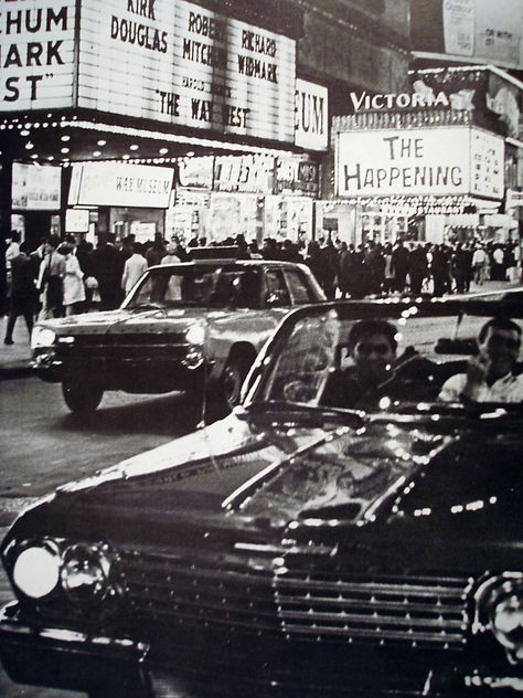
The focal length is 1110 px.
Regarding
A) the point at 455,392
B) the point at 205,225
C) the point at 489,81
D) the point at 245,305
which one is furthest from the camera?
the point at 489,81

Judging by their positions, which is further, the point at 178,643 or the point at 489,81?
the point at 489,81

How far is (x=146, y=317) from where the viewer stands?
426 inches

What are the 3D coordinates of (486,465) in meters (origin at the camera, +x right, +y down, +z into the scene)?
(0.68, 0.35, 3.37)

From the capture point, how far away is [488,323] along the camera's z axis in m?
4.41

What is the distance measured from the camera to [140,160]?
998 inches

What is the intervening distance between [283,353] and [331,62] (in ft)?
93.4

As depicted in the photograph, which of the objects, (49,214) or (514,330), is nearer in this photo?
(514,330)

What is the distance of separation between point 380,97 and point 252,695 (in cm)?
3207

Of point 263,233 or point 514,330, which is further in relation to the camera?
point 263,233

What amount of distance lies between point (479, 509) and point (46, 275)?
1535 cm

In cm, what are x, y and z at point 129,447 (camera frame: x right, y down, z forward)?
(-115, 86, 970)

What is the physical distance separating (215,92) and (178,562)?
697 inches

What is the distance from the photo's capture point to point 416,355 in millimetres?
4430

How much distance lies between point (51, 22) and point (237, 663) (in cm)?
1484

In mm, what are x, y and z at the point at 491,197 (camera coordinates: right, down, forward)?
(7689, -5070, 37156)

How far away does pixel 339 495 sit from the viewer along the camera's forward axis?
3.12 meters

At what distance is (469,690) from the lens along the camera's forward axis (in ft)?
8.60

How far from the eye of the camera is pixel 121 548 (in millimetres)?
3021

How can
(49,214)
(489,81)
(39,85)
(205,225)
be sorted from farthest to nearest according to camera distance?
1. (489,81)
2. (205,225)
3. (49,214)
4. (39,85)

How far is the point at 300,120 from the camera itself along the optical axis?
2956cm

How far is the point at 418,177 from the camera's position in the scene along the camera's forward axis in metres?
33.6

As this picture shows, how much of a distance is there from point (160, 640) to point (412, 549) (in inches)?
28.0
